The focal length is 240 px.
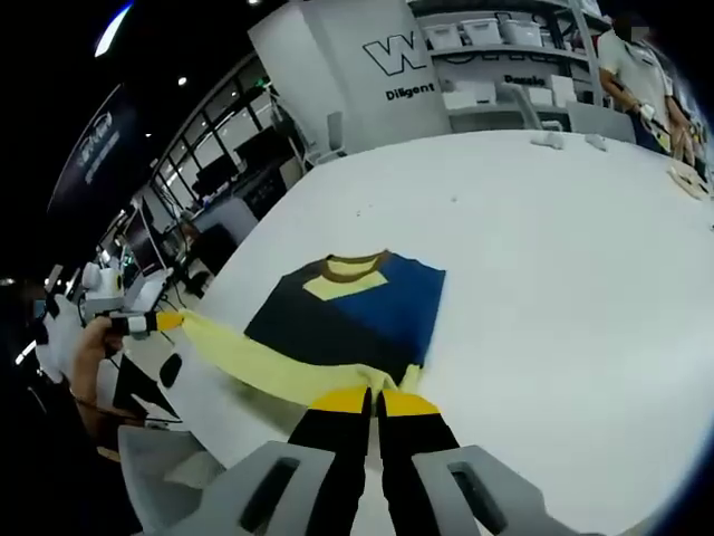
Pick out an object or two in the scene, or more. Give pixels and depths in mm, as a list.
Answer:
- large white table [558,257]: 276 mm

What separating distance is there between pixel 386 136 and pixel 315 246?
7.749 feet

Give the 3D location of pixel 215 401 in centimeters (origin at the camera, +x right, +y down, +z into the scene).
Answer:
(-28.0, 22.1, 31.9)

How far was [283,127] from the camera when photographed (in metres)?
2.04

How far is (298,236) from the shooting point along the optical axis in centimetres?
60.3

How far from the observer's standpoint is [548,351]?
8.05 inches

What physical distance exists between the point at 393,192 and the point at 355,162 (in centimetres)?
44.6

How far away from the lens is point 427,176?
58.5cm

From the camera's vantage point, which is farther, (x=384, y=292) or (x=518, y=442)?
(x=384, y=292)

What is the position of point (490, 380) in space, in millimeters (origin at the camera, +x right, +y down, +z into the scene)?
(131, 109, 216)

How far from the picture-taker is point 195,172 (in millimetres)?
3688

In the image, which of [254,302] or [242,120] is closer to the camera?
[254,302]

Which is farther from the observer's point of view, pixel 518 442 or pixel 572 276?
pixel 572 276

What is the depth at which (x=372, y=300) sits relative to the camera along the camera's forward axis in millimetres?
349

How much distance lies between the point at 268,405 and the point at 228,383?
0.392 feet

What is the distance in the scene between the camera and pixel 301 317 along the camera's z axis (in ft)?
1.24

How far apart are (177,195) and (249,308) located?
6333 millimetres

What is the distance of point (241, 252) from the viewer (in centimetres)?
69.5
